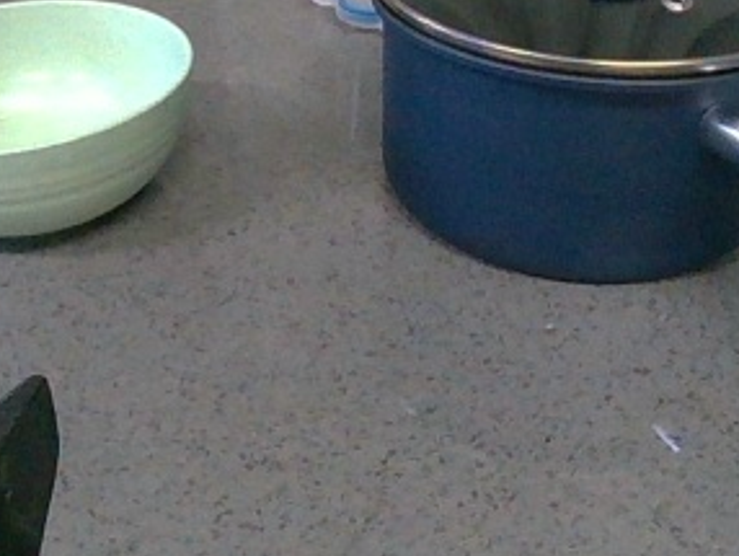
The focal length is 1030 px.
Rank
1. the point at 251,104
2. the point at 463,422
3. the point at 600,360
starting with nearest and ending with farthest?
the point at 463,422, the point at 600,360, the point at 251,104

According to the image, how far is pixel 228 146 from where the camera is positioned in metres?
0.45

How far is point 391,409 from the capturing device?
31.8cm

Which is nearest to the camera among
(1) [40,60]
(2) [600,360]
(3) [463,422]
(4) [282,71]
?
(3) [463,422]

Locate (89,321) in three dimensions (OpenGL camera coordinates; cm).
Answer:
(-9.5, -1.4, -35.3)

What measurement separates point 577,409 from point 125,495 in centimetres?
13.5

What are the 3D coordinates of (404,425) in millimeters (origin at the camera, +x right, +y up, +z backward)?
(10, -43, -313)

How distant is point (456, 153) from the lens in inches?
13.98

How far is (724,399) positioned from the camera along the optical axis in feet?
1.05

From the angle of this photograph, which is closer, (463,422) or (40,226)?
(463,422)

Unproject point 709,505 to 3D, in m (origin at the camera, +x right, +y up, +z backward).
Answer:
(0.093, -0.062, -0.288)

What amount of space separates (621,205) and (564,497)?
0.10 m

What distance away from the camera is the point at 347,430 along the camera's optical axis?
1.019 ft

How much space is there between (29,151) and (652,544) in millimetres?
226

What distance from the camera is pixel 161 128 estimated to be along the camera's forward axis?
14.87 inches

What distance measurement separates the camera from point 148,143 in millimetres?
374

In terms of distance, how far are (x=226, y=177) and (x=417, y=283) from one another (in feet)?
0.35

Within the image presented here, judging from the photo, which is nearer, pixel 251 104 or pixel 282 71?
pixel 251 104

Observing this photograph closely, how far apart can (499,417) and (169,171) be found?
19.0 centimetres

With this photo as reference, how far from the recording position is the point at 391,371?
1.088 ft

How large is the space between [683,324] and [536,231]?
0.191ft

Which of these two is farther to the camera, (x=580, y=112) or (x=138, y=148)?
(x=138, y=148)

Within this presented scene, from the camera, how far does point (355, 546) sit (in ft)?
0.91
